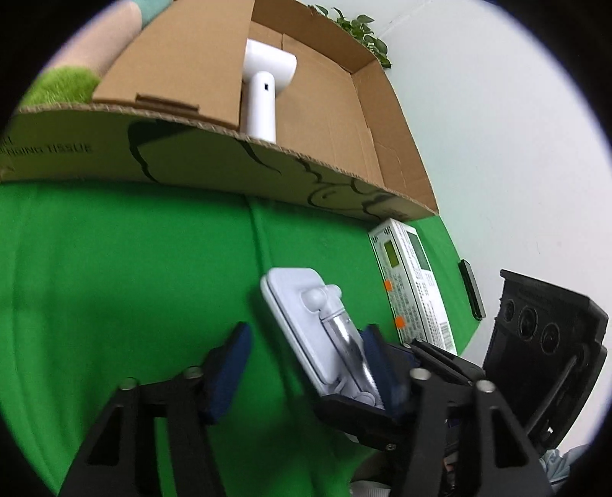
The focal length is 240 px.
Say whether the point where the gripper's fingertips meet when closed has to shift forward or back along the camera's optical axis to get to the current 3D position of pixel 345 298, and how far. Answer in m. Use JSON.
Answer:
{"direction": "forward", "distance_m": 0.073}

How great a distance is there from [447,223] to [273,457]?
0.77m

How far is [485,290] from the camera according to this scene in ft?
1.84

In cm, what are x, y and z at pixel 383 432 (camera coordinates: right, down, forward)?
(3.4, 7.6, 8.2)

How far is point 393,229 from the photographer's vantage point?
0.25 meters

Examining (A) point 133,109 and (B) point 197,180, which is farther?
(B) point 197,180

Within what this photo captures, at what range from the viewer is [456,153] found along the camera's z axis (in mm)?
618

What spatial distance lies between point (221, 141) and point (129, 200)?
73 mm

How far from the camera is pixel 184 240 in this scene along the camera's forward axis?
0.13 m

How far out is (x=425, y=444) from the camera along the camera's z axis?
0.04m

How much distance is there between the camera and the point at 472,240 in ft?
1.96

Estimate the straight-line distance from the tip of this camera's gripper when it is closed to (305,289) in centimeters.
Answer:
2.1

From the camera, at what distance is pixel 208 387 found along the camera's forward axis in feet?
0.22

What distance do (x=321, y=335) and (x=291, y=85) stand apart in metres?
0.29

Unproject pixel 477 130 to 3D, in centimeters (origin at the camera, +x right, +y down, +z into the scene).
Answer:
(56.7, -44.9, 54.3)

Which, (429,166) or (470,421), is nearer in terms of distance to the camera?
(470,421)

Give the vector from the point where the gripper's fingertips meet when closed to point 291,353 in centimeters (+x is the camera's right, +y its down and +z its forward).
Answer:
(-1.1, 2.4, 1.7)

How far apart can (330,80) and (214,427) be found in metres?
0.46

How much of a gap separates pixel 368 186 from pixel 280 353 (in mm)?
137

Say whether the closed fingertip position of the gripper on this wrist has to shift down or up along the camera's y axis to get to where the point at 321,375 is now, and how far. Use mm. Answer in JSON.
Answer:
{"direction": "down", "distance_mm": 23}

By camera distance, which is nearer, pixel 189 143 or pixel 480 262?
pixel 189 143

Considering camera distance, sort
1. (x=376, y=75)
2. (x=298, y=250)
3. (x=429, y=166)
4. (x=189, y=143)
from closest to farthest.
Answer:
(x=189, y=143) → (x=298, y=250) → (x=376, y=75) → (x=429, y=166)

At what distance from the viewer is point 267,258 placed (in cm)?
16.5

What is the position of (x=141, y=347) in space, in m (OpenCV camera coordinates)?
(-0.085, 0.042, 0.092)

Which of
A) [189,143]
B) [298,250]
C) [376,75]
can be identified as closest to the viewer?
[189,143]

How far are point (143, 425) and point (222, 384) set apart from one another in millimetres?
35

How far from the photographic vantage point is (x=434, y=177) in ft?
2.27
